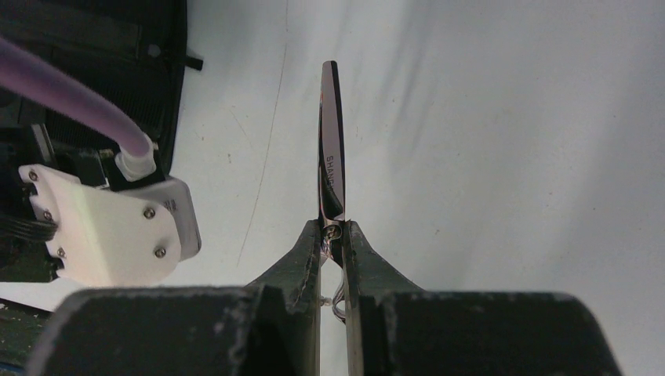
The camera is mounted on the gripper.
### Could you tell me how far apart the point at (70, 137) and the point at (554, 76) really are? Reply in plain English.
Straight-line distance, the point at (70, 137) to the point at (554, 76): 386 millimeters.

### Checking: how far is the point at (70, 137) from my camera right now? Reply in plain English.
In camera coordinates, the point at (70, 137) has a depth of 269 millimeters.

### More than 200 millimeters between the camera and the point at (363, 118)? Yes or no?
yes

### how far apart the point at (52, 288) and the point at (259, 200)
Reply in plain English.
Between the point at (52, 288) and the point at (259, 200), the distance is 210 millimeters.

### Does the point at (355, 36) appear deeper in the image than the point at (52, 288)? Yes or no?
no

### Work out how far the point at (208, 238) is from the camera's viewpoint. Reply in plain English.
Measured from the camera, the point at (208, 238) is 289 millimeters away.

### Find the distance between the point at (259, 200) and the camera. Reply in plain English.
The point at (259, 200) has a depth from the camera of 282 millimeters.

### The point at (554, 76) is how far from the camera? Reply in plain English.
In camera coordinates, the point at (554, 76) has a depth of 257 millimeters.

